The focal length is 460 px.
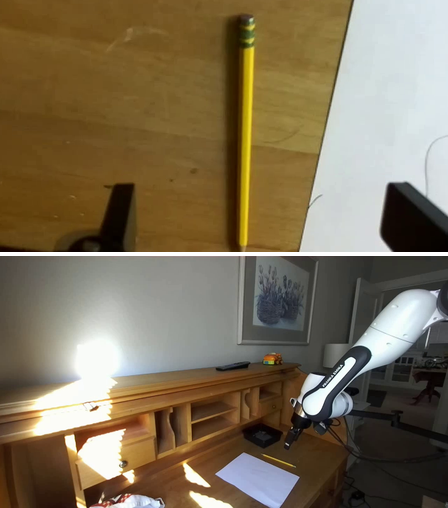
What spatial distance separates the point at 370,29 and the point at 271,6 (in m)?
0.051

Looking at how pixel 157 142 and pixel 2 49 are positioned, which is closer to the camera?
pixel 2 49

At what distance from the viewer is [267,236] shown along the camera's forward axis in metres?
0.314

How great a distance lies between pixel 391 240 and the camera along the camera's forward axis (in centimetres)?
16.2

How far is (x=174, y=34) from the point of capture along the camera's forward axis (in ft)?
0.748

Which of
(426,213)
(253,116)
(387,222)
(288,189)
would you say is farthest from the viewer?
(288,189)

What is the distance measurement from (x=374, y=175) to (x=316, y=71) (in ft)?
0.279

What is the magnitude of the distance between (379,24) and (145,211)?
0.567 feet

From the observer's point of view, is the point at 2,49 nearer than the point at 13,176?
Yes

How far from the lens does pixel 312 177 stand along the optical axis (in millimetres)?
288

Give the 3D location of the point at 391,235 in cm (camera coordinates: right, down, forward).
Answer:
(5.6, 3.7, 16.2)

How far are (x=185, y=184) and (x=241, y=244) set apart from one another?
0.203ft

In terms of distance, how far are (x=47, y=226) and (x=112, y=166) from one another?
0.229 ft

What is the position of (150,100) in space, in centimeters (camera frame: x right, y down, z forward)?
(-4.0, -1.4, 24.8)

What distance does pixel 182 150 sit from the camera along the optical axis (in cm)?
26.8

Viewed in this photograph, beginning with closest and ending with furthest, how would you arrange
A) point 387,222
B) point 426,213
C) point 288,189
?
point 426,213 < point 387,222 < point 288,189

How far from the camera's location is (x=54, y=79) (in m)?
0.236

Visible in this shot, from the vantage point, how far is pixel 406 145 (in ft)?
0.915

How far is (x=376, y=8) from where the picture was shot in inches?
9.06

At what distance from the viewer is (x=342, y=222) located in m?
0.312

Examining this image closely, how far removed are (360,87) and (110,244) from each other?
18.0 cm

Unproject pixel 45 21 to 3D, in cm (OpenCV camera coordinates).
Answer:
(-8.7, -5.1, 21.9)

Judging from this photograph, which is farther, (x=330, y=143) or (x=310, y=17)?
(x=330, y=143)
